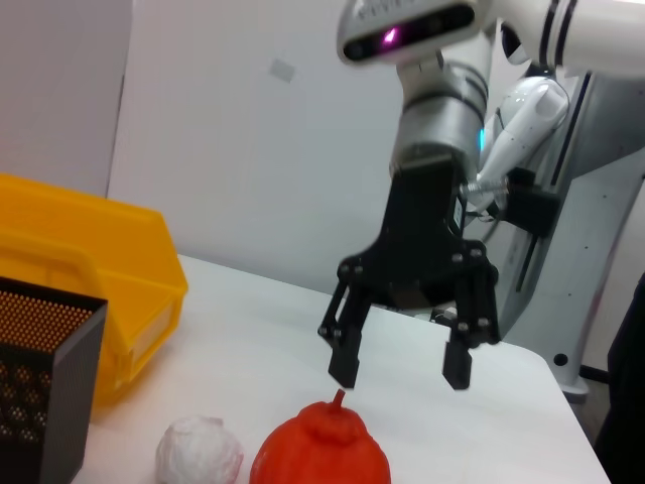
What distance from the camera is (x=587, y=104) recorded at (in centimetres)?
190.5

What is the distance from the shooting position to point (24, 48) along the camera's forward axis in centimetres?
58.9

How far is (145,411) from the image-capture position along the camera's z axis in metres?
0.452

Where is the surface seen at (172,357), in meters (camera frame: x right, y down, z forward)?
(-0.126, 0.100, 0.541)

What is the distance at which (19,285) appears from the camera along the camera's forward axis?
1.145ft

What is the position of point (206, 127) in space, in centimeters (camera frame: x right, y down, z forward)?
(-14.5, -15.4, 81.2)

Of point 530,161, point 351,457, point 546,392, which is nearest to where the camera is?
point 351,457

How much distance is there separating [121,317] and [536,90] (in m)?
1.619

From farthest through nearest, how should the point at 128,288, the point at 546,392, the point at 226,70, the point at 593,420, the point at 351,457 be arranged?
the point at 593,420 > the point at 226,70 > the point at 546,392 > the point at 128,288 > the point at 351,457

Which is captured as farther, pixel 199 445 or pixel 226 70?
pixel 226 70

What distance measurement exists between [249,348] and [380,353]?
146 mm

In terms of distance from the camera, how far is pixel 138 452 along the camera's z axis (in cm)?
40.6

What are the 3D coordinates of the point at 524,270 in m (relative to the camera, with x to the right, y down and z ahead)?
(0.703, 0.089, 2.080)

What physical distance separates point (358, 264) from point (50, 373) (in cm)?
18.9

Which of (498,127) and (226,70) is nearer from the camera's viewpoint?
(226,70)

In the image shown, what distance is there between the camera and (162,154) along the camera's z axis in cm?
82.4

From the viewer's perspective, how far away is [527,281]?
206.5cm

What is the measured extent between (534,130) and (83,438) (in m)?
1.708

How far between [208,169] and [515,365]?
0.459 m

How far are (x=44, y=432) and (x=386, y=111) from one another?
1.984 ft

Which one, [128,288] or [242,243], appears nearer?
[128,288]

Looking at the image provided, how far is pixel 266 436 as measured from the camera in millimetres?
457

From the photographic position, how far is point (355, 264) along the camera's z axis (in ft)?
1.289
